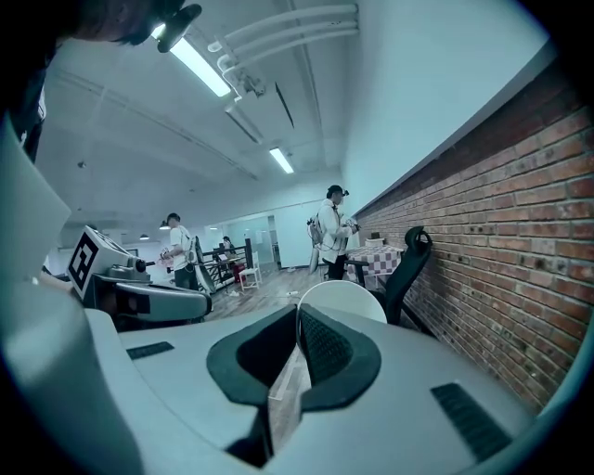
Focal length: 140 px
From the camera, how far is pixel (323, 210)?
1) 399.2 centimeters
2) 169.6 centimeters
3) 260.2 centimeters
2
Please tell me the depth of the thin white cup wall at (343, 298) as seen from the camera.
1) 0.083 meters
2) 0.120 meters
2
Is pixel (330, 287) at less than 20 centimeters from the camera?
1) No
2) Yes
2
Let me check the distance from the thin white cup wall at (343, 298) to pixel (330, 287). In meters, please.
0.017 meters
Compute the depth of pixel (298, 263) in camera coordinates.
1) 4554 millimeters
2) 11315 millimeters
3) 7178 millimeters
1
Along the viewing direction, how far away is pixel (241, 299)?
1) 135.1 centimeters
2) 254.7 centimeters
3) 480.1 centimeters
2
